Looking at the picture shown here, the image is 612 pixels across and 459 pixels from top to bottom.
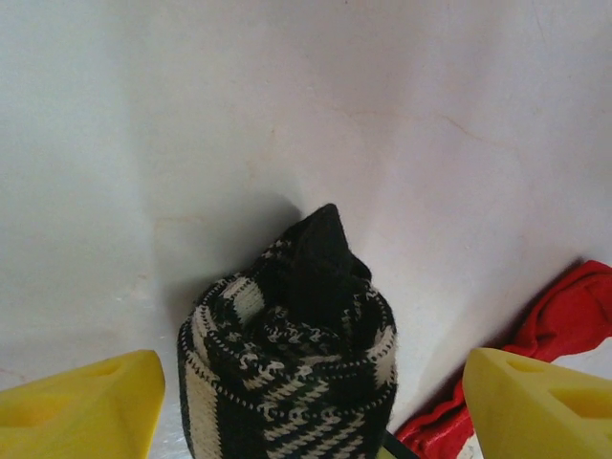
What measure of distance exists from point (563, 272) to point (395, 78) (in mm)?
201

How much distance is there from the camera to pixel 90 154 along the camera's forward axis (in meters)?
0.09

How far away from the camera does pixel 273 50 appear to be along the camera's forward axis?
9.6cm

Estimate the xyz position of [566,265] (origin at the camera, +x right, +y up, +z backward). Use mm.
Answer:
(166, -23, -238)

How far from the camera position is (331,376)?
7.8cm

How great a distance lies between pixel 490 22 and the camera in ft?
0.41

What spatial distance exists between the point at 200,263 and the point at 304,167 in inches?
1.69

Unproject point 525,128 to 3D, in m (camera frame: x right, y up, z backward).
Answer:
(0.093, 0.042, -0.157)

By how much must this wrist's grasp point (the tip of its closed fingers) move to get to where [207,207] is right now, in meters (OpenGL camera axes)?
(-0.029, 0.041, -0.013)

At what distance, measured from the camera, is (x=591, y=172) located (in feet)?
0.66

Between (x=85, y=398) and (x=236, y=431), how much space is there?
3.3cm

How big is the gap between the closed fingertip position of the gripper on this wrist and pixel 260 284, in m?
0.03

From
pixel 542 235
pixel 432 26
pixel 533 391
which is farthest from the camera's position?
pixel 542 235

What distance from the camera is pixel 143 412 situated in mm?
85

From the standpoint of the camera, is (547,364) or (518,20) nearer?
(547,364)

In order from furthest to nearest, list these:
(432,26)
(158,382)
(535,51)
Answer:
(535,51) > (432,26) > (158,382)

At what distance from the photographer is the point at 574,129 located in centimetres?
17.5

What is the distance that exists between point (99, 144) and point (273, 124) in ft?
0.14

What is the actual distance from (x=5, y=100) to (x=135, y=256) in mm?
45

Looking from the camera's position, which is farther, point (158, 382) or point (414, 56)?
point (414, 56)

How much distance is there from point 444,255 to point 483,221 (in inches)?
0.99

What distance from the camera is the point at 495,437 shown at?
0.08 metres

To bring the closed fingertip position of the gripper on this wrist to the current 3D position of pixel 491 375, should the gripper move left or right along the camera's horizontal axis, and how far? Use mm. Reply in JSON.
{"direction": "right", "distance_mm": 38}

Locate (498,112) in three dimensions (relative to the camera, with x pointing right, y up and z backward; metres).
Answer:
(0.075, 0.045, -0.145)

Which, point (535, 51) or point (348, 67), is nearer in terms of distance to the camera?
point (348, 67)

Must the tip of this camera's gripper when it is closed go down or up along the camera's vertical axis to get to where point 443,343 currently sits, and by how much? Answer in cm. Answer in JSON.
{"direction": "down", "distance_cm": 2.9}

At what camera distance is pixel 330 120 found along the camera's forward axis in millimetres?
112
